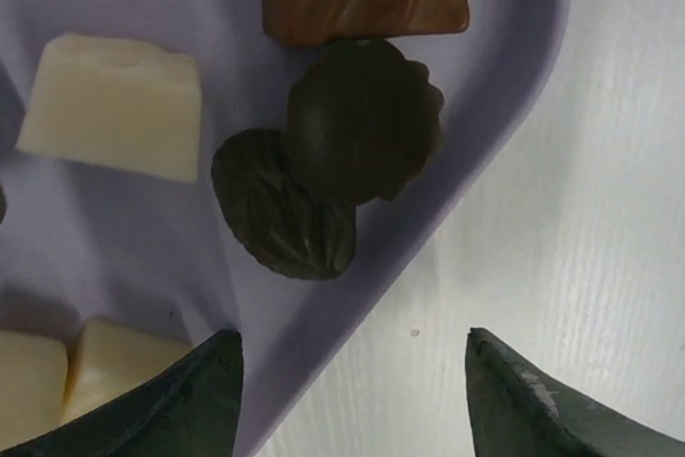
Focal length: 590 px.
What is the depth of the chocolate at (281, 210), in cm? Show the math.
Physical span ~ 3.5 cm
Endpoints: (220, 148), (341, 271)
Span in the image = sqrt((341 - 220)**2 + (271 - 148)**2) = 173 px
Distance = focal length * physical span / span in the image = 590 * 3.5 / 173 = 11.9 cm
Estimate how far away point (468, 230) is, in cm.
15.0
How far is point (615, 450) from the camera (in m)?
0.070
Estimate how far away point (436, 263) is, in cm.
15.4
